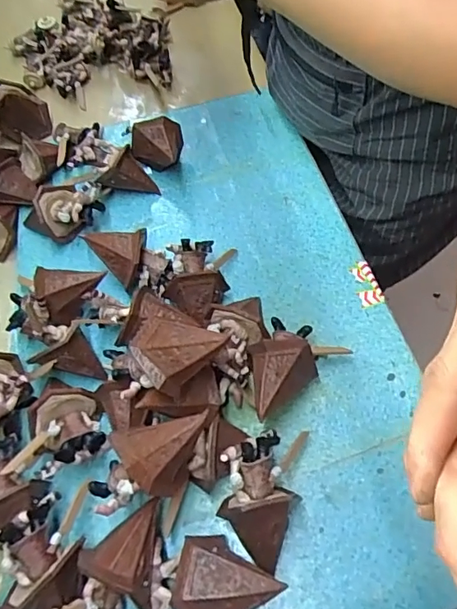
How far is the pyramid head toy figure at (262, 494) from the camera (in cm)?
41.1
